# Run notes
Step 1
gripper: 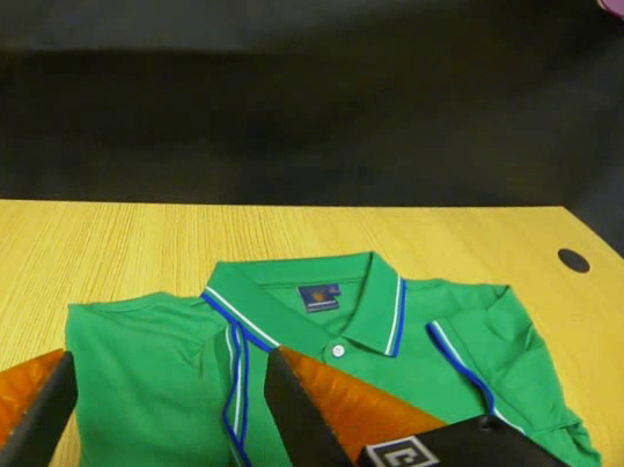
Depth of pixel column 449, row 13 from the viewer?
32.3 centimetres
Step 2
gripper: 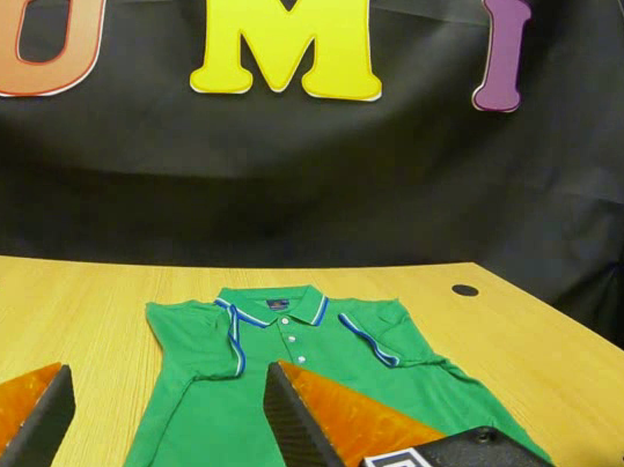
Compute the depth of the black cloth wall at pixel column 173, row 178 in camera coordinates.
59.1 centimetres
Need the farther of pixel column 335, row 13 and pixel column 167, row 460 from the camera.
pixel column 335, row 13
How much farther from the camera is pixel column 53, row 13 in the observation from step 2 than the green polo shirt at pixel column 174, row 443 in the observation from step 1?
27.7 centimetres
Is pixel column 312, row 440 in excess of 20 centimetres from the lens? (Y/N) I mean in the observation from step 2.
N
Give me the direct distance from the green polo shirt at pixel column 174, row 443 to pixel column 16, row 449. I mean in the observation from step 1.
11.9 centimetres
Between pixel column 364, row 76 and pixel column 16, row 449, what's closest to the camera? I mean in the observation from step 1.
pixel column 16, row 449
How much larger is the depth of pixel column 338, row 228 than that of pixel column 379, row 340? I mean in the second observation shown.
24.2 centimetres
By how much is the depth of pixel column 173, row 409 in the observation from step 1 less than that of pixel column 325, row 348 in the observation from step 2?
27.3 centimetres
